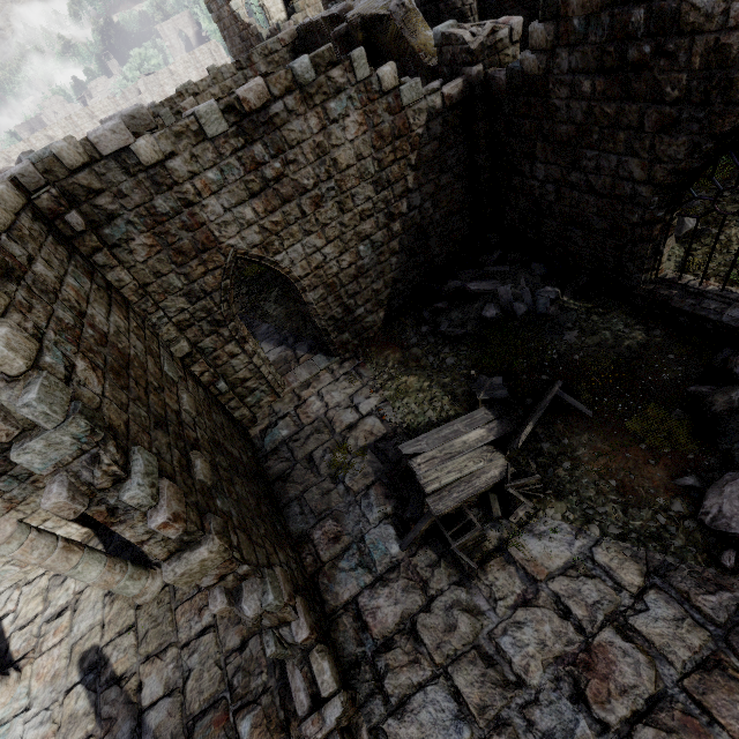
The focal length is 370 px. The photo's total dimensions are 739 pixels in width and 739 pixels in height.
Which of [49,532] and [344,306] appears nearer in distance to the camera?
[49,532]

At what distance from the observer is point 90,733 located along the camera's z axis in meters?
6.63

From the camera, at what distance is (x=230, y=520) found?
5680 mm

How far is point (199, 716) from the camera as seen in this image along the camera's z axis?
6.25 meters

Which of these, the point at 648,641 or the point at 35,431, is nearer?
the point at 35,431

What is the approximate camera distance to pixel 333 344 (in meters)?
10.6

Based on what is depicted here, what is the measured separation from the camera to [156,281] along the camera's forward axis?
7.62 metres

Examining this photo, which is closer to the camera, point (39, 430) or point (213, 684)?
point (39, 430)

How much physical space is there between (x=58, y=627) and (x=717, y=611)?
493 inches

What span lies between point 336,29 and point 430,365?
10.2 meters

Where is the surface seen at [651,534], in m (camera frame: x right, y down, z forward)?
(4.41, 2.57, 5.77)

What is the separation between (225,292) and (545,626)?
857 centimetres

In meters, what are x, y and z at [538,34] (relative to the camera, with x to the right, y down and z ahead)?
(3.05, -6.05, 6.66)

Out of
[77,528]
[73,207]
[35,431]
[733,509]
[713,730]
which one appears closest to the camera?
[35,431]

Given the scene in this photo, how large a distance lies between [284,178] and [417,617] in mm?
8671

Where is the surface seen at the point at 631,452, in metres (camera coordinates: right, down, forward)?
(4.66, 1.47, 6.58)

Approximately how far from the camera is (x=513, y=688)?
17.0 feet

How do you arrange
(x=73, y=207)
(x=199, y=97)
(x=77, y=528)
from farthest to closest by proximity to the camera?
1. (x=199, y=97)
2. (x=77, y=528)
3. (x=73, y=207)

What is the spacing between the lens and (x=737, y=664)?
4.61 m

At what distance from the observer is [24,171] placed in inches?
234

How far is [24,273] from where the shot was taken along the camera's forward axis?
462 centimetres

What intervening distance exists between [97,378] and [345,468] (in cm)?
519

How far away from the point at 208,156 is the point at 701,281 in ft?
31.7
